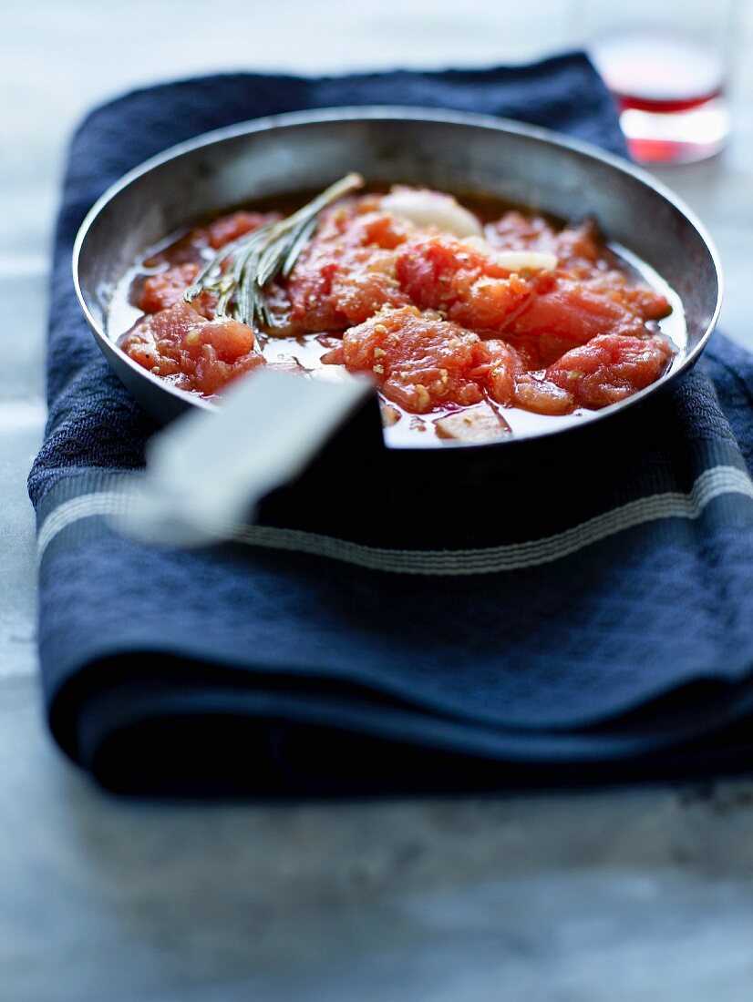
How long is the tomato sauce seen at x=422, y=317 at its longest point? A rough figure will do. About 17 cm
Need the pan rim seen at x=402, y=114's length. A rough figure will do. About 21 cm
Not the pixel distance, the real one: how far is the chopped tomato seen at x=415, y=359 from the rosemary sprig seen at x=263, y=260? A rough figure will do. About 7 cm
